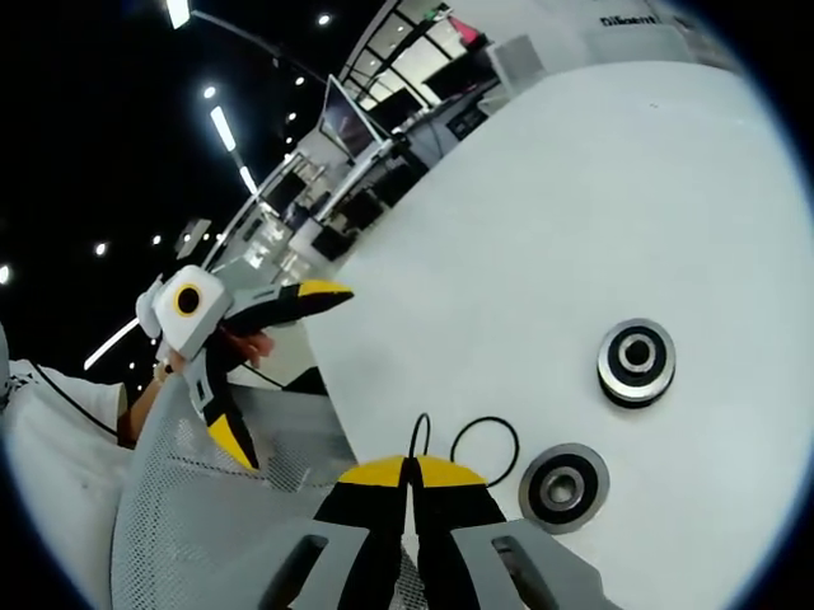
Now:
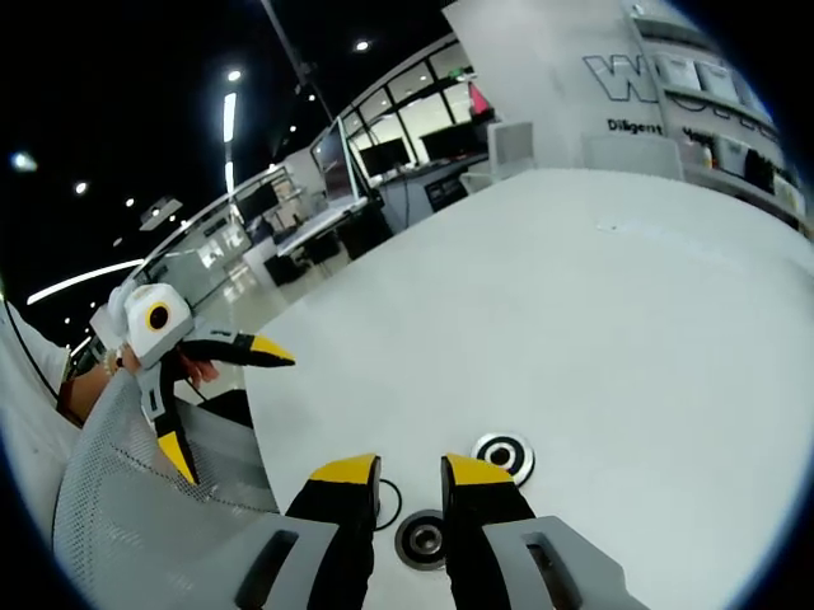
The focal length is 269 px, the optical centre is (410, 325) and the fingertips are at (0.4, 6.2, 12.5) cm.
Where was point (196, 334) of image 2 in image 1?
[238, 307]
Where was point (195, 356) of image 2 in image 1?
[243, 331]
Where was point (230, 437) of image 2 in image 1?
[302, 411]
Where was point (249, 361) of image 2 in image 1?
[303, 312]
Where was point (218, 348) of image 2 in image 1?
[264, 311]
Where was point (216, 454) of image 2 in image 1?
[288, 432]
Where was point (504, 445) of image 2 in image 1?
[640, 337]
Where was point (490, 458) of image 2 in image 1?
[624, 355]
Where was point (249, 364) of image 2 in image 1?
[304, 315]
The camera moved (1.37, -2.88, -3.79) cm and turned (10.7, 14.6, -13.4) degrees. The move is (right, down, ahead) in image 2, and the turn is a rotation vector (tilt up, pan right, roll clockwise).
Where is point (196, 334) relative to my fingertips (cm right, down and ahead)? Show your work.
In image 1: (238, 307)
Lens distortion: too large to triangulate
Depth by eye ≈ 20.9 cm
Right of the camera ≈ -21.6 cm
Down from the camera ≈ 0.9 cm
Offset = (right, down, depth) − fingertips = (-21.6, 0.9, 20.9) − (0.4, 6.2, 12.5) = (-22.0, -5.3, 8.4) cm
If I closed now, would that point be between the fingertips? no
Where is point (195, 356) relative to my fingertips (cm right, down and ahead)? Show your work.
In image 1: (243, 331)
Lens distortion: too large to triangulate
Depth by eye ≈ 21.3 cm
Right of the camera ≈ -22.3 cm
Down from the camera ≈ 3.2 cm
Offset = (right, down, depth) − fingertips = (-22.3, 3.2, 21.3) − (0.4, 6.2, 12.5) = (-22.7, -3.0, 8.8) cm
If I closed now, would that point be between the fingertips? no
